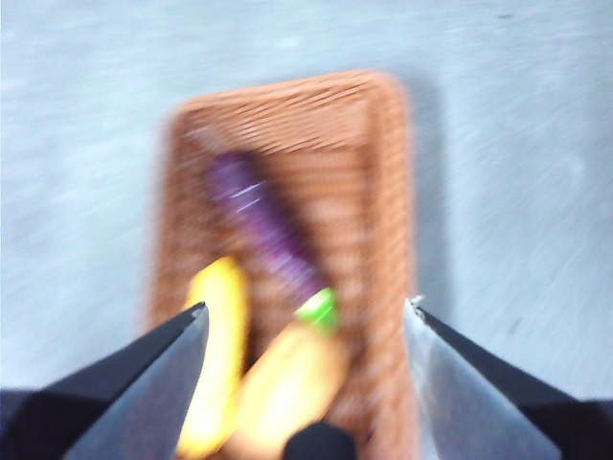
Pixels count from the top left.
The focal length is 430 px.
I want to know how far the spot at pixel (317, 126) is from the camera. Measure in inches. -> Somewhere near 13.5 in.
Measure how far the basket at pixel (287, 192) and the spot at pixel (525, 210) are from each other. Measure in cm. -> ~18.2 cm
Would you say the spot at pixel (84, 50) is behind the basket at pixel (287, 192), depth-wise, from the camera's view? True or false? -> true
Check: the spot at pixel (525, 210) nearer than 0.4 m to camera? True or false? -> true
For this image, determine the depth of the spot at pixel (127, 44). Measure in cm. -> The depth is 48.2 cm.
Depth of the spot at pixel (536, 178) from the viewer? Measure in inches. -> Its depth is about 12.3 in.
